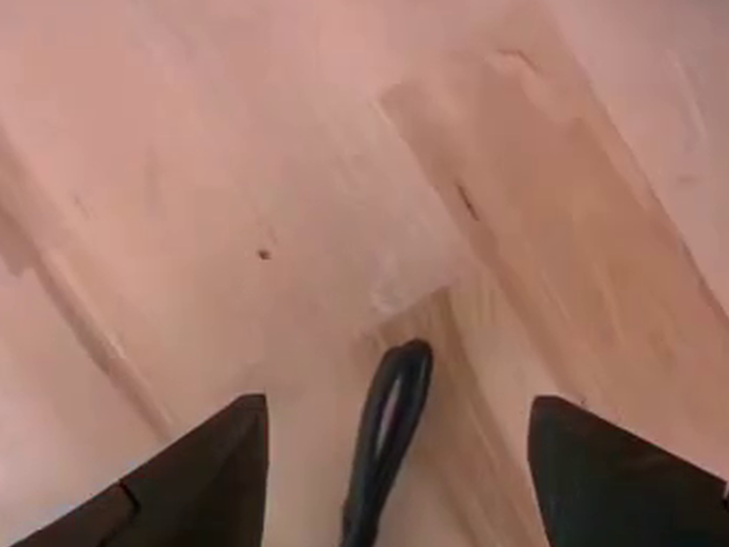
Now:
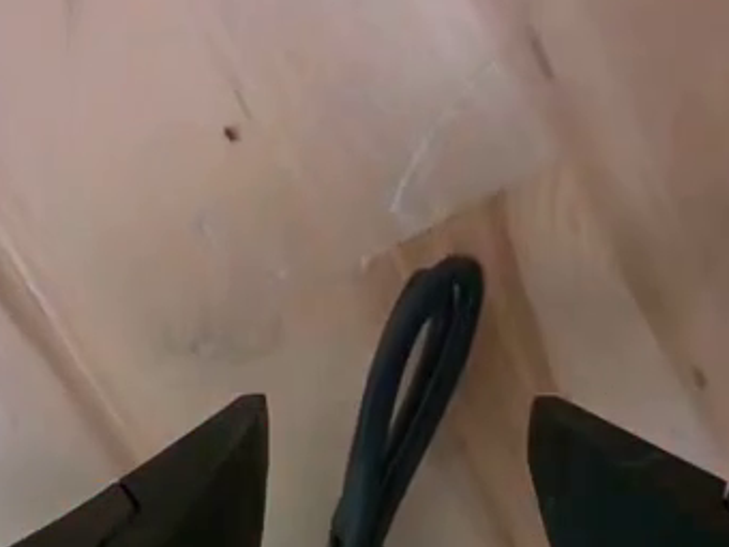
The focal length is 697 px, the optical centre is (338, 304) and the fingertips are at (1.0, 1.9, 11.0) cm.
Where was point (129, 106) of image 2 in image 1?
[192, 237]
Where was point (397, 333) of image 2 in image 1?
[380, 384]
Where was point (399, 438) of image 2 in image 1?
[384, 457]
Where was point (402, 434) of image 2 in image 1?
[385, 455]
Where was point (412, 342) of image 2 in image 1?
[389, 392]
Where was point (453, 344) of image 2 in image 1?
[415, 394]
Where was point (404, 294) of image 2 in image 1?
[383, 360]
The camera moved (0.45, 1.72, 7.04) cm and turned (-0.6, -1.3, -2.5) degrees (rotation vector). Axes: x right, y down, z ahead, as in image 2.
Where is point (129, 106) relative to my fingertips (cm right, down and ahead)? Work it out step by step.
Match in image 1: (192, 237)
Lens distortion: small
With the camera's turn undone = (192, 237) rotated by (0.6, 1.3, 2.5) degrees = (211, 224)
Disparity in y = 224 − 106 = 118 px
Pixels from centre = 224 − 304 = -80 px
Depth = (focal length × move down − pixels from centre × move ahead) / disparity = (697 × 1.72 − (-80) × 7.04) / 118 = (1198.84 − (-563.2)) / 118 = 1762.04 / 118 = 14.9 cm
Right of the camera = (x − centre x) × depth / focal length = (129 − 338) × 14.9 / 697 = -4.5 cm
Down from the camera = (y − centre y) × depth / focal length = (106 − 304) × 14.9 / 697 = -4.2 cm
From the fingertips = (right, down, depth) − fingertips = (-4.5, -4.2, 14.9) − (1.0, 1.9, 11.0) = (-5.5, -6.1, 3.9) cm
Between the fingers? no
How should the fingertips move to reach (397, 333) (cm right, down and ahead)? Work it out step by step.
Match in image 1: (380, 384)
Lens distortion: small
With the camera's turn undone = (380, 384) rotated by (0.6, 1.3, 2.5) degrees = (392, 379)
Disparity in y = 379 − 333 = 46 px
Pixels from centre = 379 − 304 = 75 px
Depth = (focal length × move down − pixels from centre × move ahead) / disparity = (697 × 1.72 − 75 × 7.04) / 46 = (1198.84 − 528) / 46 = 670.84 / 46 = 14.6 cm
Right of the camera = (x − centre x) × depth / focal length = (397 − 338) × 14.6 / 697 = 1.2 cm
Down from the camera = (y − centre y) × depth / focal length = (333 − 304) × 14.6 / 697 = 0.6 cm
From the fingertips = (right, down, depth) − fingertips = (1.2, 0.6, 14.6) − (1.0, 1.9, 11.0) = (0.2, -1.3, 3.6) cm
Between the fingers? no
